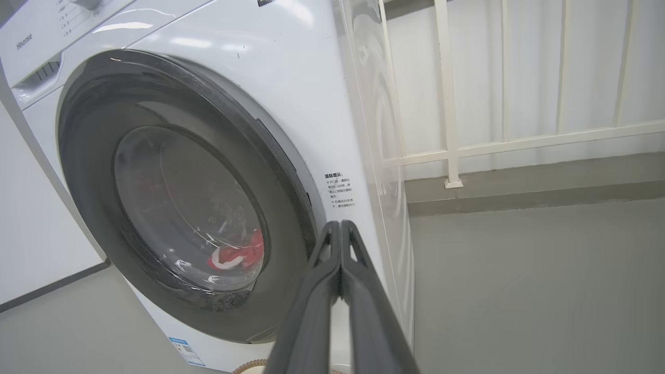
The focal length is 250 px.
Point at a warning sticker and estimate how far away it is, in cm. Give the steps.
Location: (338, 182)
Edges: (336, 172), (343, 207)
Span in pixels = √((343 − 336)² + (207 − 172)²) = 36 px
True span ≈ 4.6 cm
Depth = focal length × true span ÷ span in pixels = 250 × 4.6 ÷ 36 = 31.9 cm
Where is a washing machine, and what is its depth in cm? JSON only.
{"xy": [206, 105], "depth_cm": 26.6}
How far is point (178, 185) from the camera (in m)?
0.508
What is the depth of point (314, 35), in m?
0.249
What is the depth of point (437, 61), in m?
1.075
